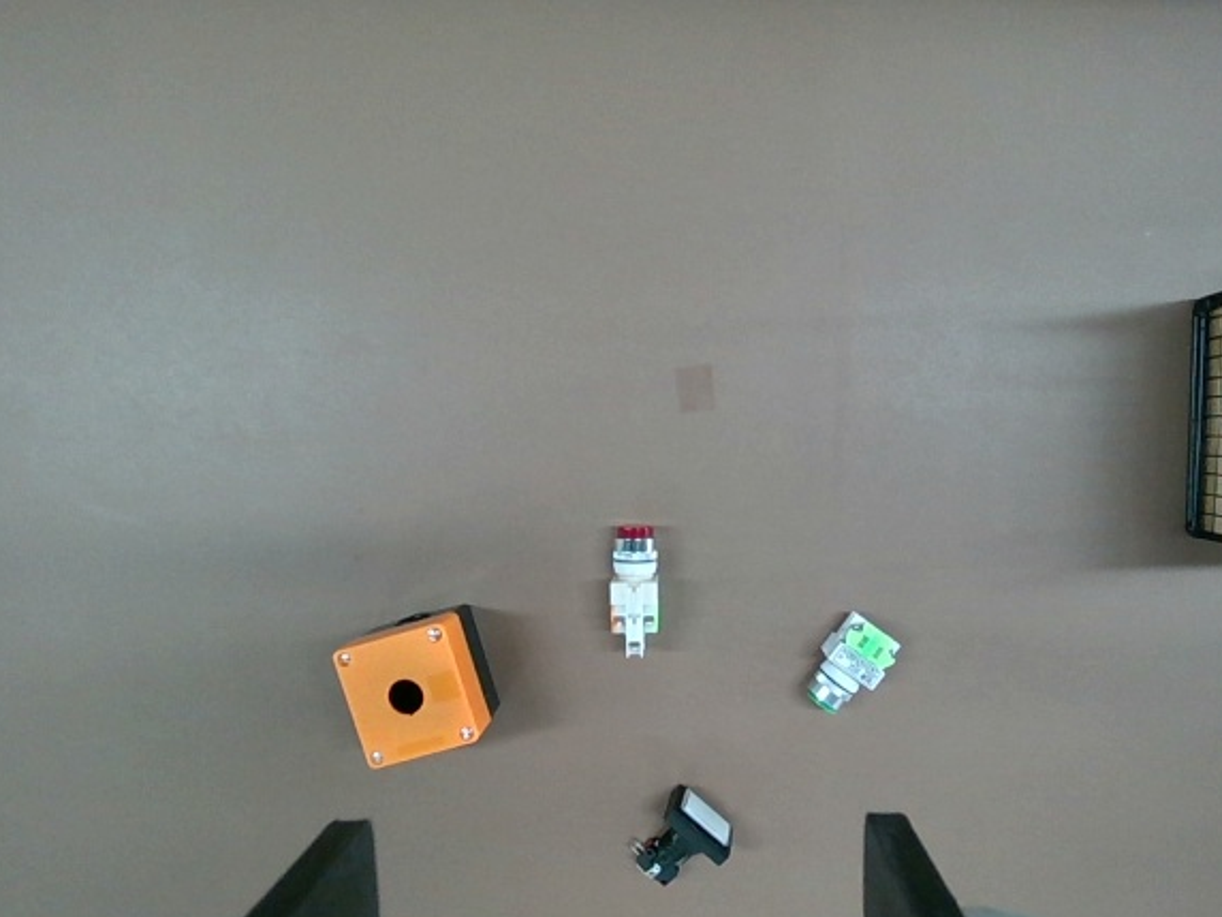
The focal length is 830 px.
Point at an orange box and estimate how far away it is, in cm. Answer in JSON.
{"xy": [417, 682], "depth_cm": 50.0}
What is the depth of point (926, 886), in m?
0.12
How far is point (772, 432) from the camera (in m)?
0.55
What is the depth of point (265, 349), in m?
0.54
